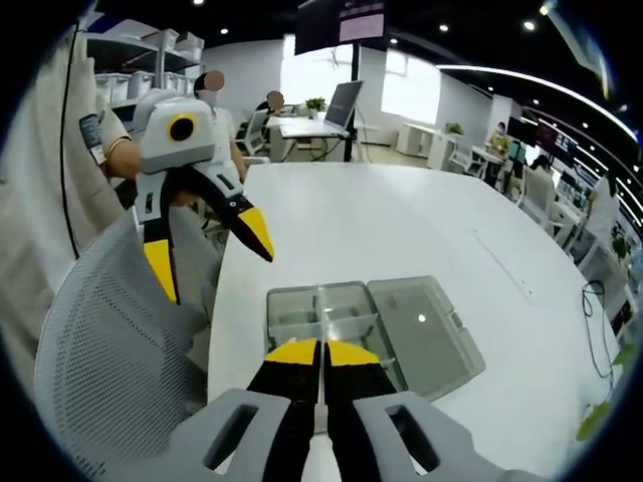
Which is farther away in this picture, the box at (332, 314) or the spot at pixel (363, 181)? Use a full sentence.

Ranking the box at (332, 314) and the spot at pixel (363, 181) by depth, the farther comes out as the spot at pixel (363, 181).

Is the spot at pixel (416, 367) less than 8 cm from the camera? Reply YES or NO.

NO

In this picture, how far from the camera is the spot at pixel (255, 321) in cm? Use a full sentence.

From where the picture was taken, the spot at pixel (255, 321) is about 24.4 cm away.

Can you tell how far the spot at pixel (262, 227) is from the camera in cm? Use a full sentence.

The camera is separated from the spot at pixel (262, 227) by 17.0 cm.

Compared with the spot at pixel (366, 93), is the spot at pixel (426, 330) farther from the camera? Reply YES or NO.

NO

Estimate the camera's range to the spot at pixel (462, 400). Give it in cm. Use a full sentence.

The spot at pixel (462, 400) is at a depth of 15.8 cm.

